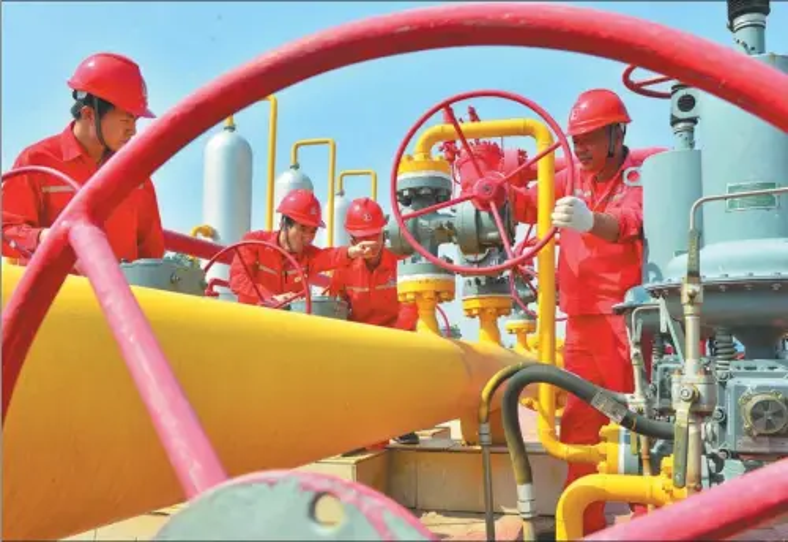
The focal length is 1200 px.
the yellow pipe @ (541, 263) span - 4.3 ft.
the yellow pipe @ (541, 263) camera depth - 14.9 ft.
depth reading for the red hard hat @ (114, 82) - 13.5 ft.
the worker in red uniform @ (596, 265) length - 5.4 ft.
